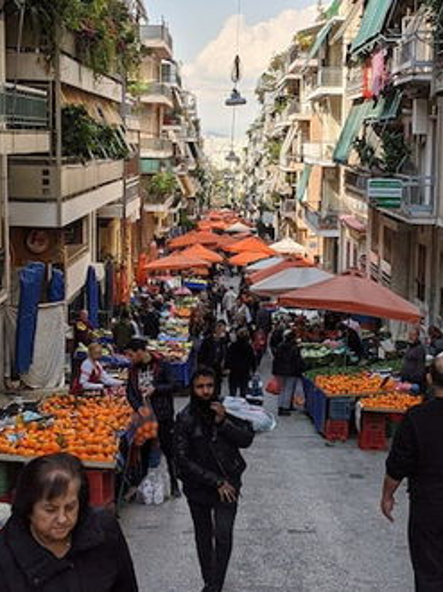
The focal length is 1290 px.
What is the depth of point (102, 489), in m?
12.523
